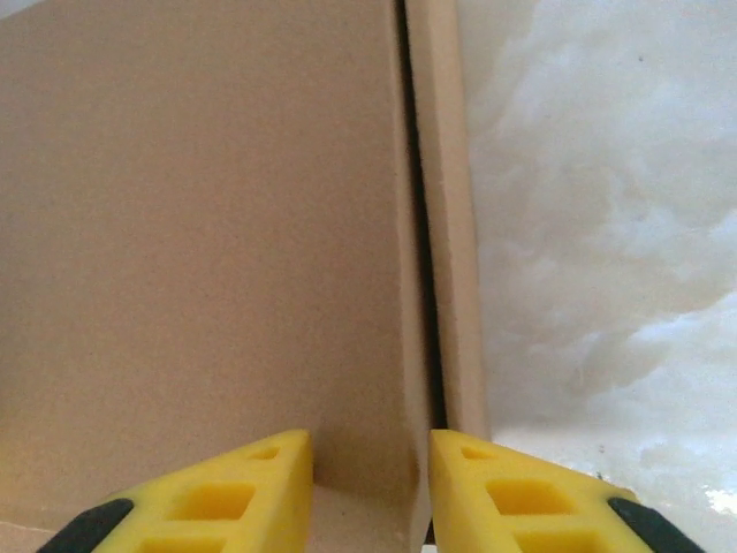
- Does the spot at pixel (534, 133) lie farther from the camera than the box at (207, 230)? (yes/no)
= Yes
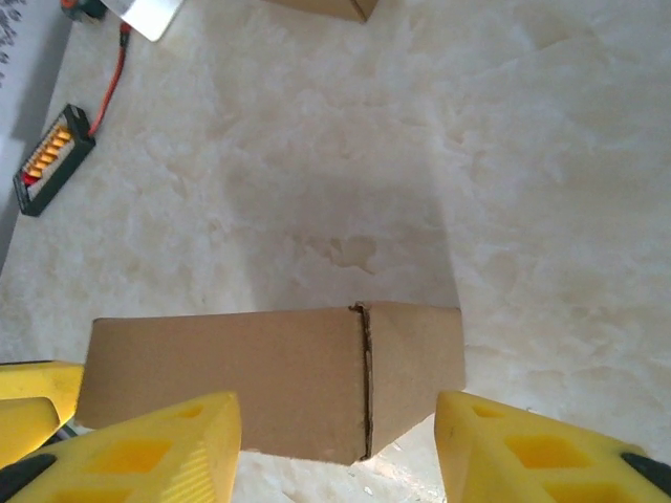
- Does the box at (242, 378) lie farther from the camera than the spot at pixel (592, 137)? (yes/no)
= No
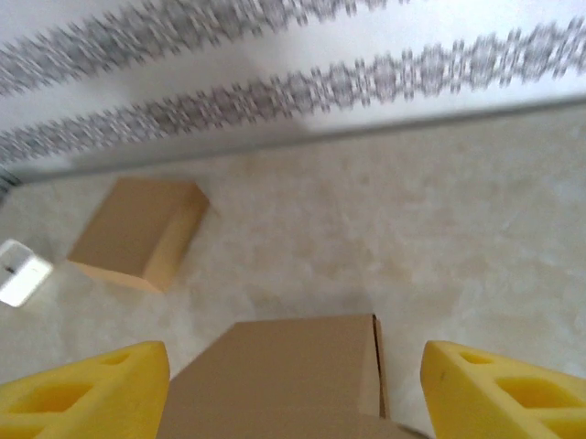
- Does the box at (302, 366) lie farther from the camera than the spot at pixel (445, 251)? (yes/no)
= No
